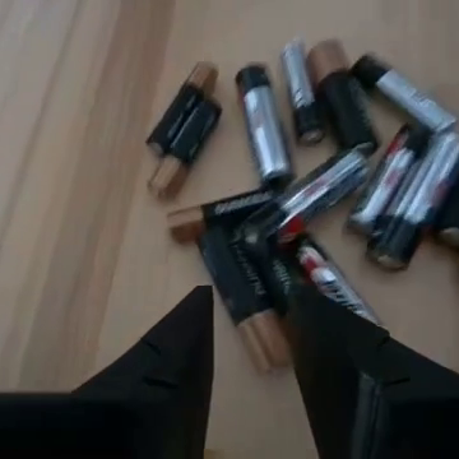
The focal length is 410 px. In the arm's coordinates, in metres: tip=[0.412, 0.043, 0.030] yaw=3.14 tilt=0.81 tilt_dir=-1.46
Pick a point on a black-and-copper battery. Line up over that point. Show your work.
Black-and-copper battery: pixel (245, 287)
Spot straight below the gripper: (248, 324)
Gap right in the image ≈ 0.000 m
Gap up in the image ≈ 0.012 m
Image right, in the arm's axes = (cos(yaw), sin(yaw)) = (cos(3.14), sin(3.14)) = (-1.000, 0.002)
Image up, in the arm's axes = (-sin(yaw), cos(yaw)) = (-0.002, -1.000)
Move = gap right × image right + gap up × image up = 0.000 × (-1.000, 0.002) + 0.012 × (-0.002, -1.000) = (0.000, -0.012) m
Target = tip + move = (0.412, 0.043) + (0.000, -0.012) = (0.412, 0.031) m
Distance to move = √(0.000² + (-0.012)²) = 0.012 m
Lined up to begin with (within 0.02 m)? 0.012 < 0.02, so yes
